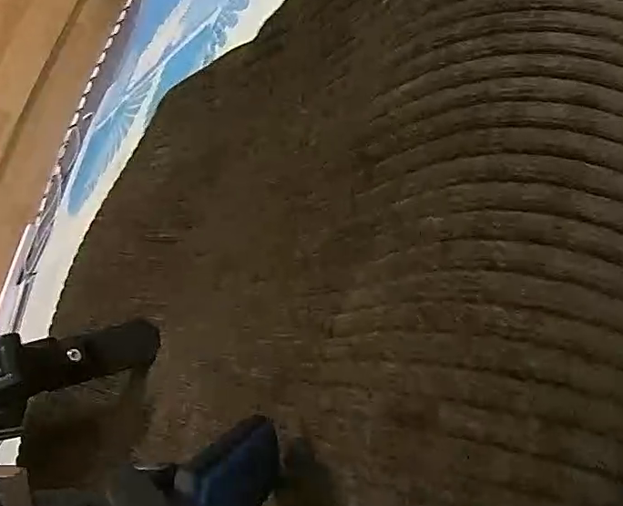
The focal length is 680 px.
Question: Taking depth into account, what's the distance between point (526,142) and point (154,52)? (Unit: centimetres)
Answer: 81.5cm

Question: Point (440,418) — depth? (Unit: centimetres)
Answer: 11.0cm

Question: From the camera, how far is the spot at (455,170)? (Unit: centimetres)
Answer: 12.8cm

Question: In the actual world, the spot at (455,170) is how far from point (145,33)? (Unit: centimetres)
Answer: 95.2cm

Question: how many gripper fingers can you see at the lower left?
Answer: two

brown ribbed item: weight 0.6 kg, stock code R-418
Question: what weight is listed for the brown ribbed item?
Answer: 0.6 kg

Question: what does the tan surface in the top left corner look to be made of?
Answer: It looks like wood.

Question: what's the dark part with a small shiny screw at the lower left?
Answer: a gripper finger

